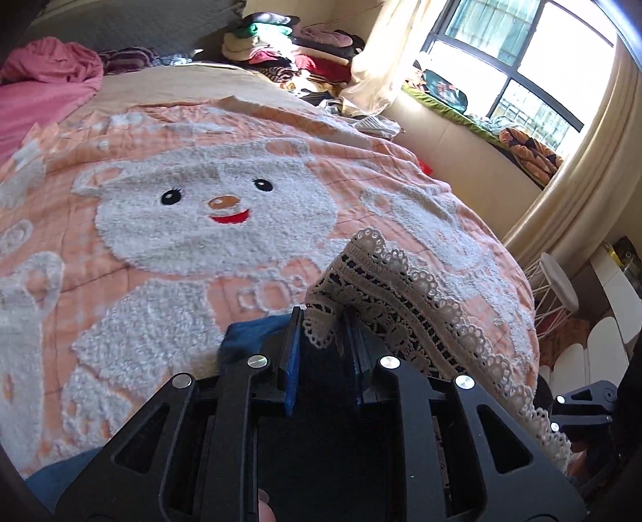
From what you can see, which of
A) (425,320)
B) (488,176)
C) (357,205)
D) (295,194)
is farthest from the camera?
(488,176)

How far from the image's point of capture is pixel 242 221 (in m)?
0.239

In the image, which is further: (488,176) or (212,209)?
(488,176)

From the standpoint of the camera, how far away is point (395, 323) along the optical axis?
4.48 inches

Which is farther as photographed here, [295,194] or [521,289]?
[521,289]

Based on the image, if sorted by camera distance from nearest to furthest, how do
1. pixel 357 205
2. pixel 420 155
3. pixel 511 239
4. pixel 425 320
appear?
pixel 425 320 < pixel 357 205 < pixel 511 239 < pixel 420 155

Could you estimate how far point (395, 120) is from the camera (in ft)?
5.282

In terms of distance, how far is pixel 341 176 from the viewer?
1.230 ft

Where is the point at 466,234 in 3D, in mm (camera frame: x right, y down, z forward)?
(289, -44, 428)

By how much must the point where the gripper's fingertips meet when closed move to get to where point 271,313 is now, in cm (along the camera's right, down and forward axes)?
(-3.7, 0.9, 5.5)

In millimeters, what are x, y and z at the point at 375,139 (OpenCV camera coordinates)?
(132, -276, 533)

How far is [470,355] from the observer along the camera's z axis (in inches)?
3.72

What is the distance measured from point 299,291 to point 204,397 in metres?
0.147

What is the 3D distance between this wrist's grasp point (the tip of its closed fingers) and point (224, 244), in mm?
127

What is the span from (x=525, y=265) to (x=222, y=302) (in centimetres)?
164.9

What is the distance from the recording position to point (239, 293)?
18.6cm

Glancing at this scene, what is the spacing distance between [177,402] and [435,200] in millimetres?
484

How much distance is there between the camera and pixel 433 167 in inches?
61.60

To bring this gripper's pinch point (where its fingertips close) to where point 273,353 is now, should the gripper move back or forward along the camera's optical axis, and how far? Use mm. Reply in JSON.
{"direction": "back", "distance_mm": 43}

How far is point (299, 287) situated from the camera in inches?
8.31

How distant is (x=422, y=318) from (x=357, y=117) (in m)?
1.609

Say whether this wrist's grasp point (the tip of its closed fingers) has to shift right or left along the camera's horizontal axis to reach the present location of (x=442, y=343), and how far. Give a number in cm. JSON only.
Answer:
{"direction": "right", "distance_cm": 5.8}

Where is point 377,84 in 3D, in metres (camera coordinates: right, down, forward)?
(0.408, -1.223, 1.416)

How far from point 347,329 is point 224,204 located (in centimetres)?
20.8

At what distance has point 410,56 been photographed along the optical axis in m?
1.294

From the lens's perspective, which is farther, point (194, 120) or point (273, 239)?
point (194, 120)

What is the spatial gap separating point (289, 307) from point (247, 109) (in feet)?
1.681
